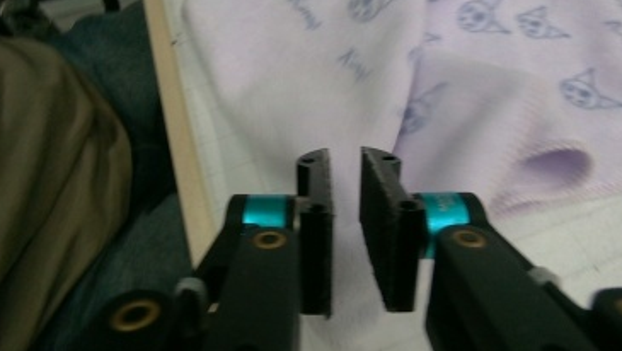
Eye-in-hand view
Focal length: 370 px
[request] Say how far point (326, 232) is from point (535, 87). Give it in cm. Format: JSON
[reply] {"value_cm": 15}
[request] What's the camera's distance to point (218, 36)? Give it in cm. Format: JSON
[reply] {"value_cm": 22}
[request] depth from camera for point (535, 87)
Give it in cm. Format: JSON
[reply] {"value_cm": 17}
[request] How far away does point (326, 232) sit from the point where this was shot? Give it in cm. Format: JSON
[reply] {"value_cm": 8}
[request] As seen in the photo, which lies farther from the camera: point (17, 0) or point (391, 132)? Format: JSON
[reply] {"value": "point (17, 0)"}
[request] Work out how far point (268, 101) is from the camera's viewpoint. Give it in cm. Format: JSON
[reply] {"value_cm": 19}
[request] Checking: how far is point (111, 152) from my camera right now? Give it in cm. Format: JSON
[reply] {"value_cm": 30}
